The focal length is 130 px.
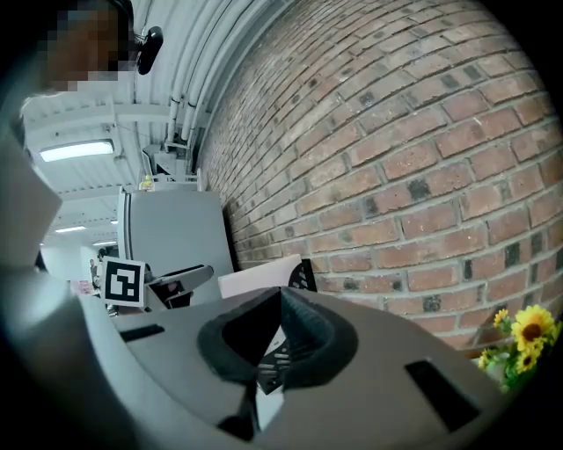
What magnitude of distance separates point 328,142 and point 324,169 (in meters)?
0.071

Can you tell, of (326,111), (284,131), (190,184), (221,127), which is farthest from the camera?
(190,184)

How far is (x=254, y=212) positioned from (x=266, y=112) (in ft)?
1.452

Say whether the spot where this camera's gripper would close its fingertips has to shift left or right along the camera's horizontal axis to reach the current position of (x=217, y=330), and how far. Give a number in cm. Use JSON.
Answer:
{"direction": "left", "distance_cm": 2.1}

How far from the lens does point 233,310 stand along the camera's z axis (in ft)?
0.216

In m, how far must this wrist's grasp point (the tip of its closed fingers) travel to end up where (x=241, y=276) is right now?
0.212

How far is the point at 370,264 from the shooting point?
0.261 meters

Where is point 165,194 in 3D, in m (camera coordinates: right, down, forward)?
(-0.584, -0.146, 0.546)

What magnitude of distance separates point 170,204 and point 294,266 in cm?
66.2

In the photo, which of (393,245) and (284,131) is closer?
(393,245)

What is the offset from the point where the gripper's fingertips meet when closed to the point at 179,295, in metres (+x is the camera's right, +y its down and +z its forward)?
(-0.161, 0.067, 0.066)

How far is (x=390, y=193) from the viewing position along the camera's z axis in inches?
8.65

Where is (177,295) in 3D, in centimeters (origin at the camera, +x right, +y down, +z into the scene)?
(-17.0, 11.9, 17.0)

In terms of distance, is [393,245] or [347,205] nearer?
[393,245]

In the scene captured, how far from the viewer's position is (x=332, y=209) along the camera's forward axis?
32.1 cm

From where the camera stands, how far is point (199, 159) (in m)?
1.604

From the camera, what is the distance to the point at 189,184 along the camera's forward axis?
1153 mm

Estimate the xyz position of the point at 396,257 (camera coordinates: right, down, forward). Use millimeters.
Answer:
(238, 70, 219)

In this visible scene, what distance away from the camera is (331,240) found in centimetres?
33.3

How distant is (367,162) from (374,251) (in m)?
0.197

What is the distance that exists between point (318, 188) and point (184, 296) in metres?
0.387

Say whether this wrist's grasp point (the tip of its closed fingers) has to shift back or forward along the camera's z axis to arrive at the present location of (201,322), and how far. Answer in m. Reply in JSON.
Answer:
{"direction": "back", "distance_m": 0.055}

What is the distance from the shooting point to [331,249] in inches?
13.19

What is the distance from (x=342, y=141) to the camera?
10.85 inches

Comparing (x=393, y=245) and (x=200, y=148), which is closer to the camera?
(x=393, y=245)

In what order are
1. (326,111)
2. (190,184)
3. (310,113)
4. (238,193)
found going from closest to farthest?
(326,111) → (310,113) → (238,193) → (190,184)

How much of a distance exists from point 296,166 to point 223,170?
66.9 centimetres
